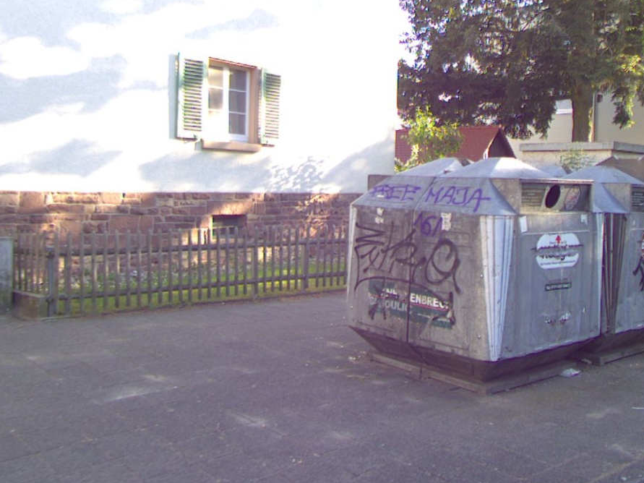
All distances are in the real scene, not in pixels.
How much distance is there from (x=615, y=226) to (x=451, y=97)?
25209mm

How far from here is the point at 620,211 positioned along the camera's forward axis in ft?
19.0

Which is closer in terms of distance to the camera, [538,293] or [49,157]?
[538,293]

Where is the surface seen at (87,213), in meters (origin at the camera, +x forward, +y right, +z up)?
(10.48, -3.42, 0.40)

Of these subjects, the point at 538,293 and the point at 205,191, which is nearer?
the point at 538,293

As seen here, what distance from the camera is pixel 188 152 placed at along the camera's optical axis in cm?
1188

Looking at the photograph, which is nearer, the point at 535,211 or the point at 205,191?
the point at 535,211

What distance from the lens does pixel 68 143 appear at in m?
10.2

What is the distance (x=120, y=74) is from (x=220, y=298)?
163 inches

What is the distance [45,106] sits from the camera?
9938 mm

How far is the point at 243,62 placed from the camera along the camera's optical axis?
12.6 m

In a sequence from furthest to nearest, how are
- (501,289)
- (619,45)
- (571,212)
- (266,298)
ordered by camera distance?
(619,45) > (266,298) > (571,212) > (501,289)

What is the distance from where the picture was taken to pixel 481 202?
195 inches

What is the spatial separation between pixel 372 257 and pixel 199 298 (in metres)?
3.44

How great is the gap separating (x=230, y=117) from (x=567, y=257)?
9.66m

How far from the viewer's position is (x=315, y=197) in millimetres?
14224

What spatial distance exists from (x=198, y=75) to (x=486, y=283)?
320 inches

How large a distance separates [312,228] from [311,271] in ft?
1.78

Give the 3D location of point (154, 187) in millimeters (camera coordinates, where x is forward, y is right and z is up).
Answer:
(11390, -2663, 834)

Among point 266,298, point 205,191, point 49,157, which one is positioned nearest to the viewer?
point 266,298

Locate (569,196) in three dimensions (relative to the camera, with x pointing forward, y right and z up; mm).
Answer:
(5428, 1886, 330)

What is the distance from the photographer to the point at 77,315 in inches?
281

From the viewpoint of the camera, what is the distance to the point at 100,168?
35.0ft
